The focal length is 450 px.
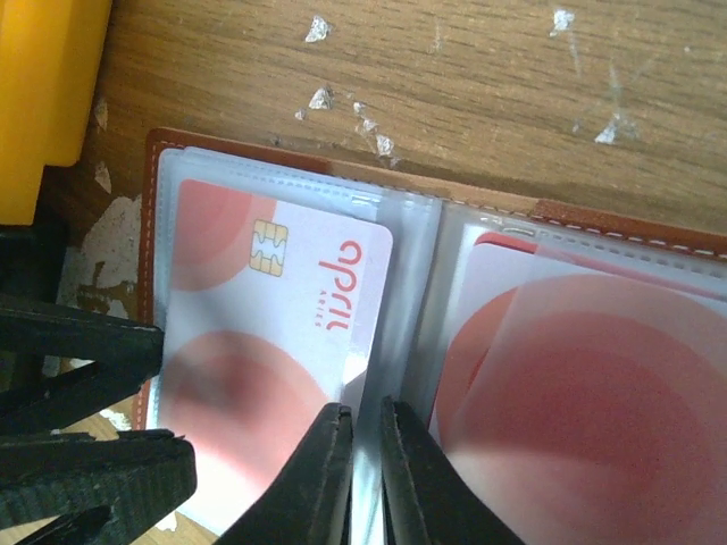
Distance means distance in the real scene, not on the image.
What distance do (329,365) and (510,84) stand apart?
0.215 feet

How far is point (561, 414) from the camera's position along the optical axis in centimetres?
7.5

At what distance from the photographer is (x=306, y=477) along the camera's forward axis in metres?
0.062

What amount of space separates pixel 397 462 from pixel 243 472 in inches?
2.19

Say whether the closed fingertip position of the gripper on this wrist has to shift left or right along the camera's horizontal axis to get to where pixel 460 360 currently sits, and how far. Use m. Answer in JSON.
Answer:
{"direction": "right", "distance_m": 0.018}

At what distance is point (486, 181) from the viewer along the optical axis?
85 millimetres

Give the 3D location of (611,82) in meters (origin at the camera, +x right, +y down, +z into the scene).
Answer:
(0.041, -0.032, 0.073)

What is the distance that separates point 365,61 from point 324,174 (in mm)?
25

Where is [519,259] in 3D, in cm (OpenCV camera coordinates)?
(2.7, -0.3, 7.8)

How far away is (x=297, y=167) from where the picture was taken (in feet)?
0.342

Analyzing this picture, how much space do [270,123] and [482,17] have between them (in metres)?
0.052

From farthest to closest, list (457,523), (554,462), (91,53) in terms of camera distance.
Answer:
(91,53) > (554,462) > (457,523)

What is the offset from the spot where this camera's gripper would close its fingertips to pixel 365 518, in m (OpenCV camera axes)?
(-0.001, 0.022, 0.004)

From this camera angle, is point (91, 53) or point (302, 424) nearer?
point (302, 424)

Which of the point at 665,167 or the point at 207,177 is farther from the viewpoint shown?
the point at 207,177

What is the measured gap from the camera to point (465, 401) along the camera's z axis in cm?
8.4

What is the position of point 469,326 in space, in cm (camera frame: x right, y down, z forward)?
(1.9, 1.0, 8.3)

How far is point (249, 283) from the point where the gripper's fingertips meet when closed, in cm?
4.1

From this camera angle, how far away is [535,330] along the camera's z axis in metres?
0.077

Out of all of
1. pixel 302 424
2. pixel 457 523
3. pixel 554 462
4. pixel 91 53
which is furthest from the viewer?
pixel 91 53

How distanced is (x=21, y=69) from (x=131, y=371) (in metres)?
0.076

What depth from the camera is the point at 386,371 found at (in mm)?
92

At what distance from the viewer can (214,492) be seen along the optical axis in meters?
0.113

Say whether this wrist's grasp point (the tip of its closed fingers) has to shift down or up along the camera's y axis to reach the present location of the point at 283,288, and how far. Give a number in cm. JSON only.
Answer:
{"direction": "up", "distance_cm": 3.0}

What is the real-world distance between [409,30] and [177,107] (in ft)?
0.227

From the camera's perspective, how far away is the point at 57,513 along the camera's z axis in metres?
0.072

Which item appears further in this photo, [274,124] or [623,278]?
[274,124]
